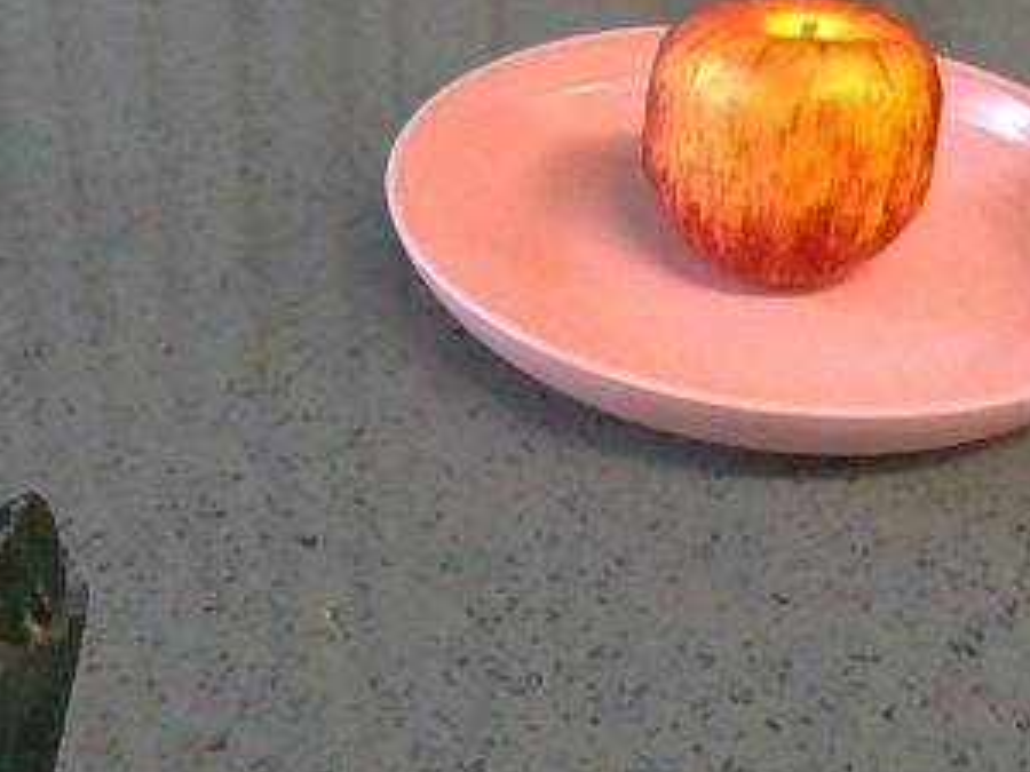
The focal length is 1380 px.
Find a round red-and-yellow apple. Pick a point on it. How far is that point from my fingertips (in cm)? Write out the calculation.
Where the fingertips would meet: at (609, 514), depth ≈ 10.2 cm
Round red-and-yellow apple: at (791, 101), depth ≈ 29.3 cm
Forward = object depth - fingertip depth = 29.3 - 10.2 = 19.1 cm
Right of the fingertips ≈ 5.6 cm
Down from the fingertips ≈ -4.8 cm
Distance = √(forward² + right² + down²) = √(19.1² + 5.6² + (-4.8)²) = 20.5 cm
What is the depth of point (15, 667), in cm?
8.6
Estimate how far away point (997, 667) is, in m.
0.24
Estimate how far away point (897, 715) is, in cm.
22.7
